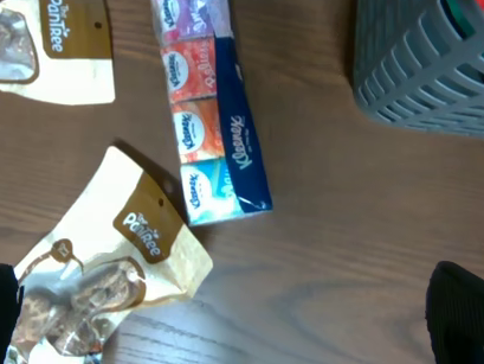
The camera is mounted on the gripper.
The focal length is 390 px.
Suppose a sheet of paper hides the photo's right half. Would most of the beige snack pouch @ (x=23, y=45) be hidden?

no

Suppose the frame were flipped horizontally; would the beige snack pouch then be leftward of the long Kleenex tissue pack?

no

